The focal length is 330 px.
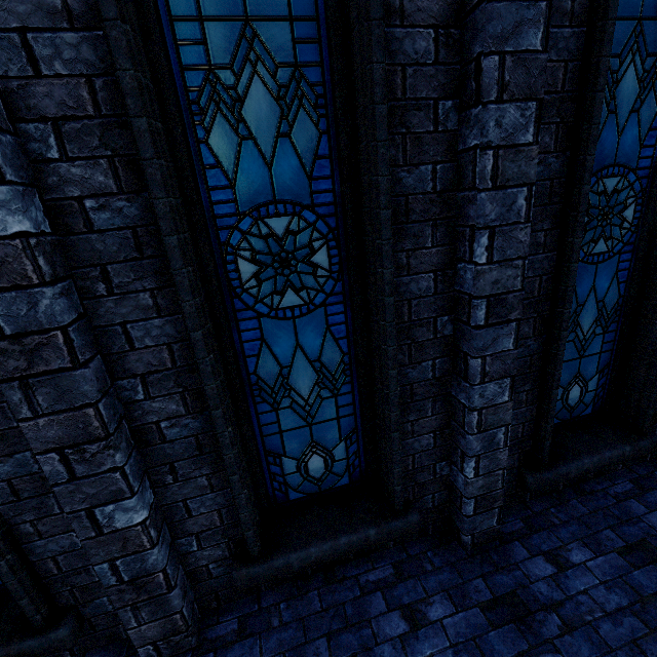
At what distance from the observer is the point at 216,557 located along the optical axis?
2891mm

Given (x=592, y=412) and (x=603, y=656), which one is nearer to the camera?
(x=603, y=656)

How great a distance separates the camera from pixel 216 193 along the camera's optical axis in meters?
2.21

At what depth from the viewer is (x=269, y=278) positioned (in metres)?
2.48

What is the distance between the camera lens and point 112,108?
1.76 meters

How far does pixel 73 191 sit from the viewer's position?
183cm

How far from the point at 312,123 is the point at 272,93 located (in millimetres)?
302

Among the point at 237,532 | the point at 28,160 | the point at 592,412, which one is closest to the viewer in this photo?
the point at 28,160

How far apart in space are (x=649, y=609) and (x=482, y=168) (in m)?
3.78

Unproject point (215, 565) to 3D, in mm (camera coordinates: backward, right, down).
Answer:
(-2912, -1006, 2098)

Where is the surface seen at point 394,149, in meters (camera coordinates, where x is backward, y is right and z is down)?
(-2.18, 0.44, -1.19)

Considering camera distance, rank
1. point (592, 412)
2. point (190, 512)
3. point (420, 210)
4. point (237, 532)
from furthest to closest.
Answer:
point (592, 412) → point (237, 532) → point (190, 512) → point (420, 210)

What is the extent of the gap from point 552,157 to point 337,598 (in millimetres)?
4157

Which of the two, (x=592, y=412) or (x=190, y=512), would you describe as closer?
(x=190, y=512)

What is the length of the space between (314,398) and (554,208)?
98.9 inches

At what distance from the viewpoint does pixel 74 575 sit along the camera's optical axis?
2.59 meters

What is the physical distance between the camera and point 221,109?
6.81ft

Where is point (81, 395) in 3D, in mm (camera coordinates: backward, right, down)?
(-1919, -1442, 393)

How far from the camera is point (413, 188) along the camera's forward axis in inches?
90.4

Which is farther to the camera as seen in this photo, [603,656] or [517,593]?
[517,593]

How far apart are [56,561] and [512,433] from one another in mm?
4097

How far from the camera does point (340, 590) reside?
10.2 ft

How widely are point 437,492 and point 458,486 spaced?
0.27 meters
